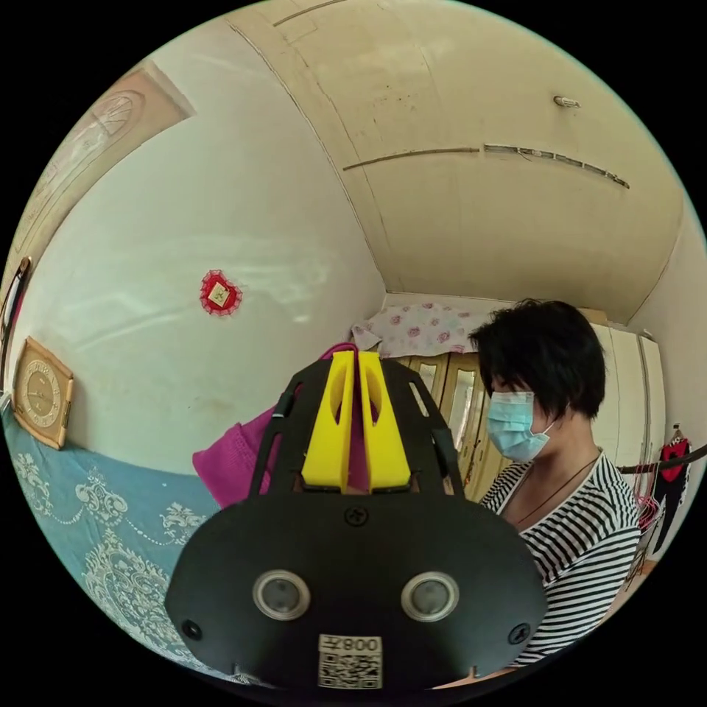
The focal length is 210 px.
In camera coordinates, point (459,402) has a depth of 269 centimeters.
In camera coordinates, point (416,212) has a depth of 257 centimeters.
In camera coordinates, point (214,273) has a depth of 140 centimeters.
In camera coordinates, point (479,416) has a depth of 248 centimeters.
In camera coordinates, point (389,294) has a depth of 445 centimeters.
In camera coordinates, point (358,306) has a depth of 370 centimeters.
